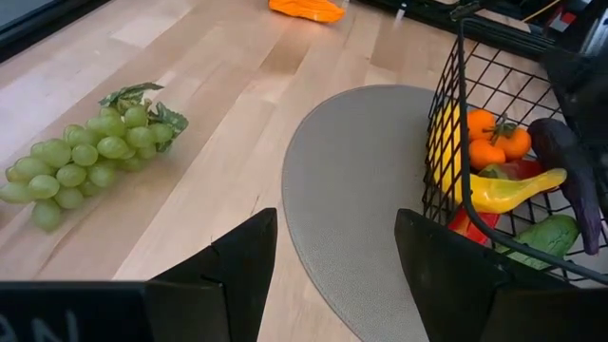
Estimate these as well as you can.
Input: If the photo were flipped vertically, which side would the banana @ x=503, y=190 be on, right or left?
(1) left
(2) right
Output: (2)
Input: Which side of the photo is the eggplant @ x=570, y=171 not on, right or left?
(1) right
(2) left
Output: (2)
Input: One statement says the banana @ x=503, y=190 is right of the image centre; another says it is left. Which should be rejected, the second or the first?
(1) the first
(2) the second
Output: (2)
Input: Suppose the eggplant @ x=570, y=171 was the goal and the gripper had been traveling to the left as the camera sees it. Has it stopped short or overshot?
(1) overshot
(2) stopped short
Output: (1)
